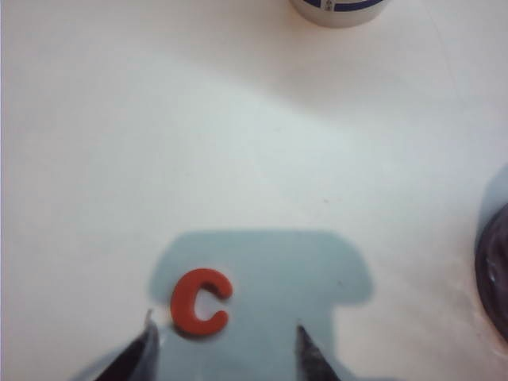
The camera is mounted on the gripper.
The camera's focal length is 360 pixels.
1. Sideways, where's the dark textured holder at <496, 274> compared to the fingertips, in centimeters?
right by 9
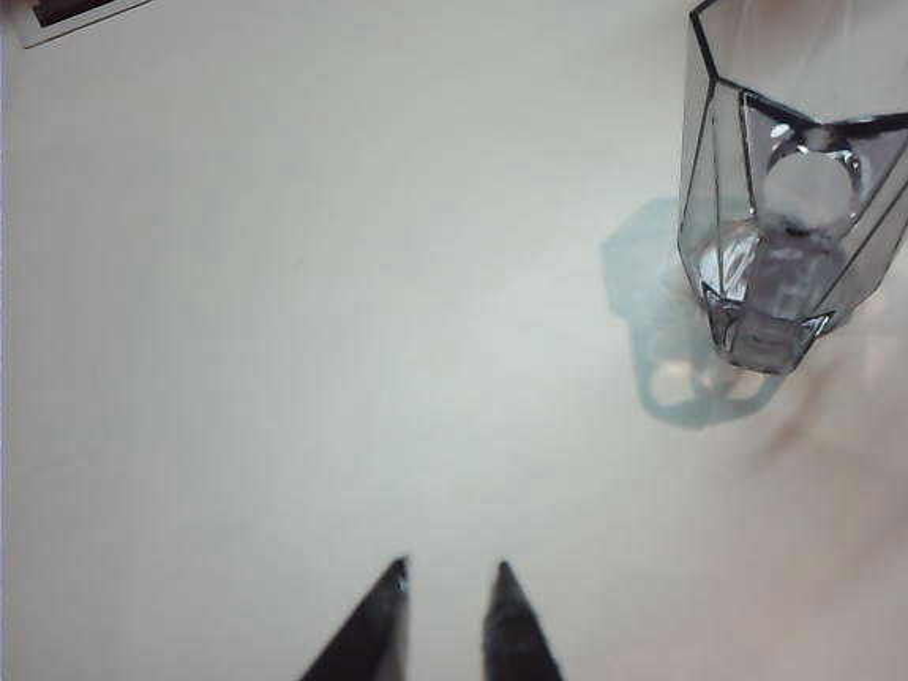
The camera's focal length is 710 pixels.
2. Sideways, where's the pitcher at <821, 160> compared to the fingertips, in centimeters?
right by 8
